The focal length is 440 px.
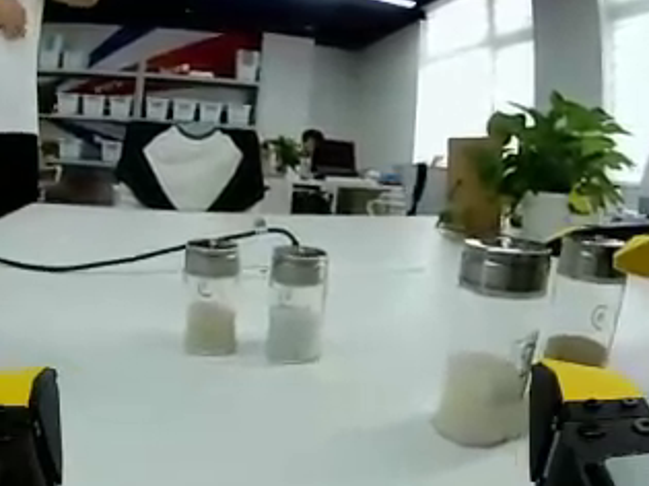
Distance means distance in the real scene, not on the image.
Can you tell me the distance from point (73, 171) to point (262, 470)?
16.574 ft

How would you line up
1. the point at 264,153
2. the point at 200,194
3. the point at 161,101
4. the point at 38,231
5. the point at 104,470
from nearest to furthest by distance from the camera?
the point at 104,470
the point at 38,231
the point at 200,194
the point at 264,153
the point at 161,101

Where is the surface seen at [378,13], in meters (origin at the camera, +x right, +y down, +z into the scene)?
(0.671, -2.683, 4.580)

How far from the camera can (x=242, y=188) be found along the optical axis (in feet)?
4.423

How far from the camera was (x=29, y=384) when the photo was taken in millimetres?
90

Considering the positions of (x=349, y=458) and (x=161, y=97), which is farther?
(x=161, y=97)

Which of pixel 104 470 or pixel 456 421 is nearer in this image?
pixel 104 470

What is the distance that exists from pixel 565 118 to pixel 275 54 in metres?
4.600

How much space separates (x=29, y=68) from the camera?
2.962 ft

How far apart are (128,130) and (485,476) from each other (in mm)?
1339

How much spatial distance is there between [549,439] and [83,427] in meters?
0.237

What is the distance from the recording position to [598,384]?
9.3cm

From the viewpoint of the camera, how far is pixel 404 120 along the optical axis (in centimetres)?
451.2

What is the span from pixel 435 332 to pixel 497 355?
206 millimetres

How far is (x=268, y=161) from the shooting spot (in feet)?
10.509

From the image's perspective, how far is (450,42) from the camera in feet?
12.204

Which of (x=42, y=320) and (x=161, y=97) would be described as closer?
(x=42, y=320)

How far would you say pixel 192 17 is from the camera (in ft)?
15.040

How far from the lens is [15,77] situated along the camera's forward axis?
2.801 feet

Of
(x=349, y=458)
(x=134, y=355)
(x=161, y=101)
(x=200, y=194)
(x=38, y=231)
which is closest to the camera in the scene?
(x=349, y=458)

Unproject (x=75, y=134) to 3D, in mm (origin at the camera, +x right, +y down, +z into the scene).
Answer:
(-2892, -1182, 4315)

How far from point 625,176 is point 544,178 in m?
1.842

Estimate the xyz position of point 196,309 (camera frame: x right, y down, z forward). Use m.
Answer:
(-0.101, 0.055, 0.334)
